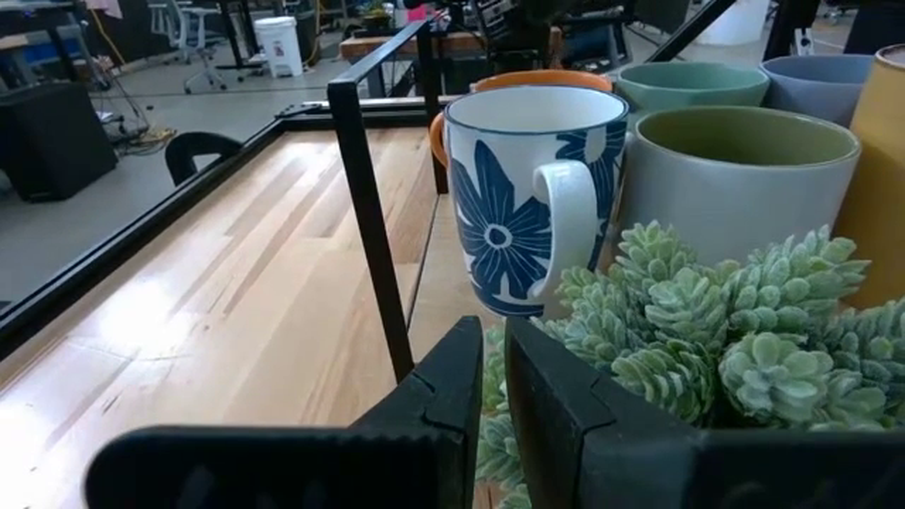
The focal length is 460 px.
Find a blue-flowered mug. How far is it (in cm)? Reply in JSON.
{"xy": [532, 136], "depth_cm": 18.2}
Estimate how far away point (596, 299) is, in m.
0.141
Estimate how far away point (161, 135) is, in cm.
369.7
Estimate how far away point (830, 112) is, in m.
0.254
